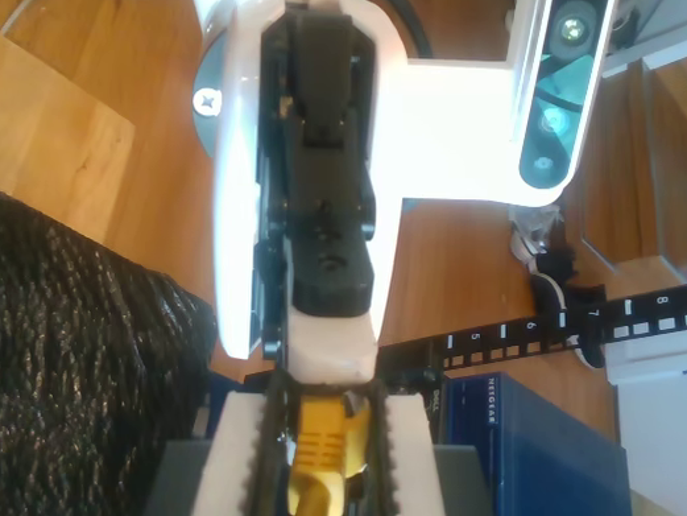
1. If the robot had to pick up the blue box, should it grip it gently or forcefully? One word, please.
Gently
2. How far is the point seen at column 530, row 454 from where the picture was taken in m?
0.6 m
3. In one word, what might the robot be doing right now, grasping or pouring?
Grasping
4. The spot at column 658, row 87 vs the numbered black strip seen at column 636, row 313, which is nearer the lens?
the numbered black strip seen at column 636, row 313
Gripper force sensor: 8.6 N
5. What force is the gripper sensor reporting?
8.6 N
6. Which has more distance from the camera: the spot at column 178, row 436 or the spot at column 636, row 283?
the spot at column 636, row 283
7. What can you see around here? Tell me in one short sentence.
I see a white and black gripper mechanism, a blue box, a numbered black strip, a dark crinkly surface, cables and a wooden surface.
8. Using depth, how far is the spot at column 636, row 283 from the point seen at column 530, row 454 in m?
2.7 m
